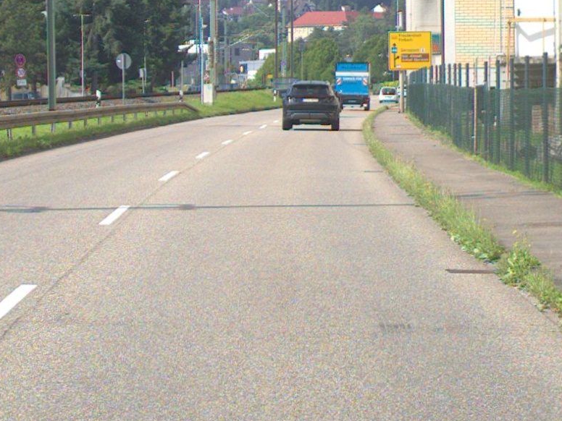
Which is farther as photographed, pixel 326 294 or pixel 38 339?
pixel 326 294

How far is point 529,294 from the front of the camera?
18.0 m

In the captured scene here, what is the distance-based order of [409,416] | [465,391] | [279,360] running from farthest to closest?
1. [279,360]
2. [465,391]
3. [409,416]

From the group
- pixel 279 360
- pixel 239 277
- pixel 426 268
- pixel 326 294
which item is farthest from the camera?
pixel 426 268

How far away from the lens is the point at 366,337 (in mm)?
15078

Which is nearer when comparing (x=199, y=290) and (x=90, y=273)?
(x=199, y=290)

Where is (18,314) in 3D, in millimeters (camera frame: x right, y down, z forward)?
(-1720, 677, 16281)

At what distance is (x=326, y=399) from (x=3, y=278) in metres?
7.10

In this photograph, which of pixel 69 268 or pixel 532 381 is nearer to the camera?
pixel 532 381

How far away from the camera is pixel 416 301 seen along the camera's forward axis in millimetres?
17522

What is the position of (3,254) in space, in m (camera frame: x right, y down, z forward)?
(-2.41, 0.38, 21.54)

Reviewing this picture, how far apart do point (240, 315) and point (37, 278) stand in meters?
3.09

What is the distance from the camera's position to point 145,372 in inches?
520

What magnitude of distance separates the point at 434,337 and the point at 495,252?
728 cm

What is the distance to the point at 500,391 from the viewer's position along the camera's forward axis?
12.7 m

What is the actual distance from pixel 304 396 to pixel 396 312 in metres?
4.36

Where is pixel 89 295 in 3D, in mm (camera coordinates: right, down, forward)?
(-1363, 598, 17666)

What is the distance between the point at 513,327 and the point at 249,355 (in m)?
2.26

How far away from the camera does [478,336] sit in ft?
49.5

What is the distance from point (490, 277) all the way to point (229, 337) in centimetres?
497

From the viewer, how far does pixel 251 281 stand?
19.1 meters

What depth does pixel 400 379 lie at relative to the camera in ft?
43.0

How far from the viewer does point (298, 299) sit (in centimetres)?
1749
